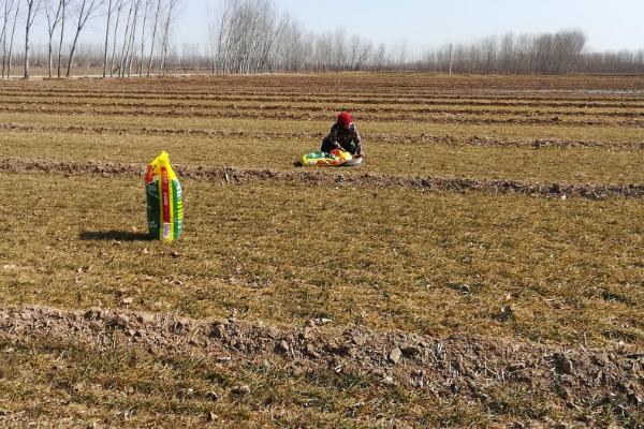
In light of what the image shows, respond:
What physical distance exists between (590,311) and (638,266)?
1883 mm

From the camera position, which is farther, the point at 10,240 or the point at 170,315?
the point at 10,240

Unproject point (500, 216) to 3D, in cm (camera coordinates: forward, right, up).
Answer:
(916, 293, -3)

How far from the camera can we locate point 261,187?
36.9 ft

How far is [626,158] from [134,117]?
19.0 m

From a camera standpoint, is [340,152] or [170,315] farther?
[340,152]

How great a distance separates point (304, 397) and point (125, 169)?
31.8ft

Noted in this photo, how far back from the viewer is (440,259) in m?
6.93

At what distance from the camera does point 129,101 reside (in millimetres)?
31500

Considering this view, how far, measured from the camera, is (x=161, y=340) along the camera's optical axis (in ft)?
14.8

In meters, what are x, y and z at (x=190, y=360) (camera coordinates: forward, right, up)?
(4.30, -1.01, -1.13)

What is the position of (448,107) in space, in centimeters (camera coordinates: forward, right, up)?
(2886, 651, 551)

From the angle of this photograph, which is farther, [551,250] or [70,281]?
[551,250]

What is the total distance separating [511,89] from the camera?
4728 cm

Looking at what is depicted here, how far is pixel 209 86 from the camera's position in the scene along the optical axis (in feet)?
162

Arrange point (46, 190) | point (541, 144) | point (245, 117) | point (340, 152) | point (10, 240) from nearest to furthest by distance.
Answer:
point (10, 240) < point (46, 190) < point (340, 152) < point (541, 144) < point (245, 117)

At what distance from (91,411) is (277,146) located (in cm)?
1339

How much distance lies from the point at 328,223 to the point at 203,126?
1425 cm

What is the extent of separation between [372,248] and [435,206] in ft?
9.11

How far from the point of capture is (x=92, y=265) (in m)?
6.45

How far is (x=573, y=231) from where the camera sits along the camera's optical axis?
8297mm

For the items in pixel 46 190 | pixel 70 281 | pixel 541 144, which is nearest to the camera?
pixel 70 281

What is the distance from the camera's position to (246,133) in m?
19.1
